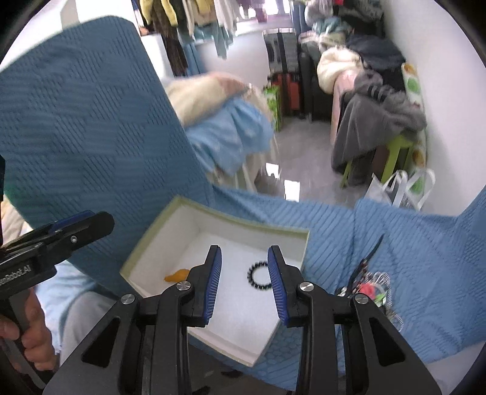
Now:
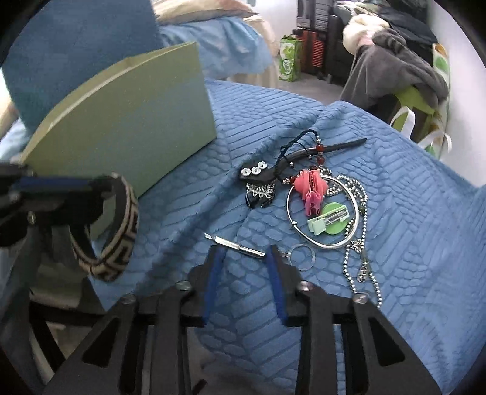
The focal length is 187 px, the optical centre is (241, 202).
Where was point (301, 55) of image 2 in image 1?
[280, 101]
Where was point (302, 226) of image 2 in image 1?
hidden
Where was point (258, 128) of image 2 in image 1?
[323, 255]
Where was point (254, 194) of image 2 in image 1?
hidden
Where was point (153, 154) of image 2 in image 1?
hidden
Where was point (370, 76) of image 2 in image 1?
[360, 131]
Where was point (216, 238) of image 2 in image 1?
hidden
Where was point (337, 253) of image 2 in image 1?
hidden
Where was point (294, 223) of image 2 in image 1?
hidden
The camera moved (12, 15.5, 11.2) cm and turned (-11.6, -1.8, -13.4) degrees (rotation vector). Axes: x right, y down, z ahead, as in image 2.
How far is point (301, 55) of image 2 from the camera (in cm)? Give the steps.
In image 1: (280, 101)
Lens distortion: too large to triangulate
Depth ≈ 105.0 cm
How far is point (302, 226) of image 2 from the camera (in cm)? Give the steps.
In image 1: hidden, so can't triangulate
Depth ≈ 13.8 cm
